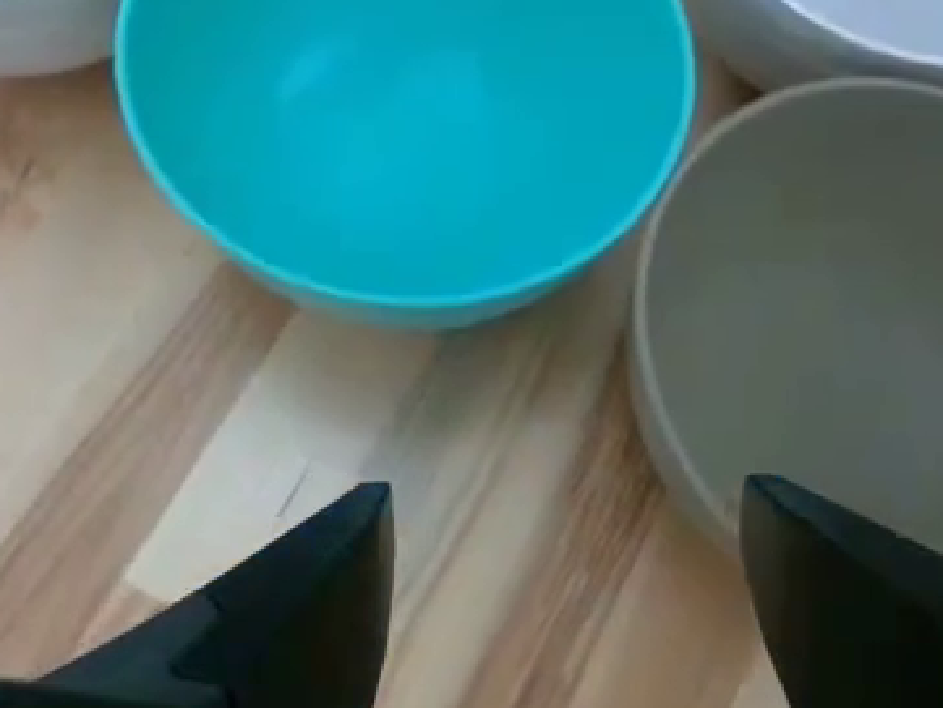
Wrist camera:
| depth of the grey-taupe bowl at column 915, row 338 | 26.6 cm |
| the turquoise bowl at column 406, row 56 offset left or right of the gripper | Left: 3.8 cm |
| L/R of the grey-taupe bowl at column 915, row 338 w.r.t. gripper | Right |
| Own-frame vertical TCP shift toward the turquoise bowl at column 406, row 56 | Up |
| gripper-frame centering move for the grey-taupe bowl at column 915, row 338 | Right: 12.5 cm / down: 2.6 cm |
